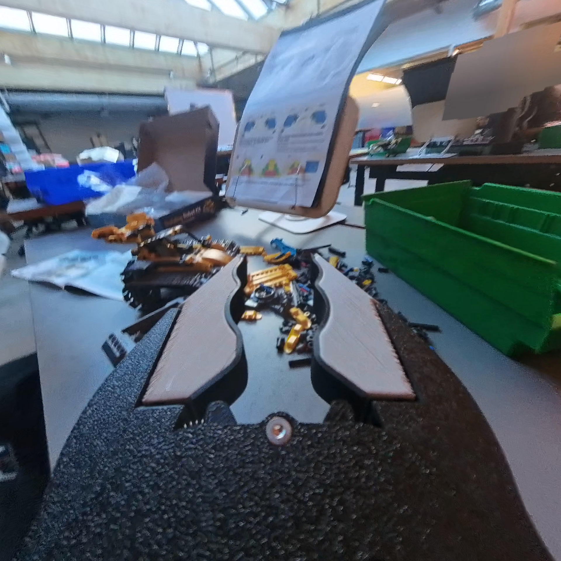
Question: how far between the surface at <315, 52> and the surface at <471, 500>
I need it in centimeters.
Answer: Roughly 72.4cm.

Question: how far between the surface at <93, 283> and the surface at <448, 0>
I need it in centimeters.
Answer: Roughly 786.8cm.

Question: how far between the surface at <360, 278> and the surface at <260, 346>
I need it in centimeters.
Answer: Roughly 18.7cm.

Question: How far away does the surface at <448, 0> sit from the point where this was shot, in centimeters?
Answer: That's 465.0cm.

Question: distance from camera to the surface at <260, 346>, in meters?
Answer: The camera is 0.260m from the surface at <260, 346>.

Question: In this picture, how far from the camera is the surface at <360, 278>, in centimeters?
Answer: It's roughly 35.4cm from the lens.

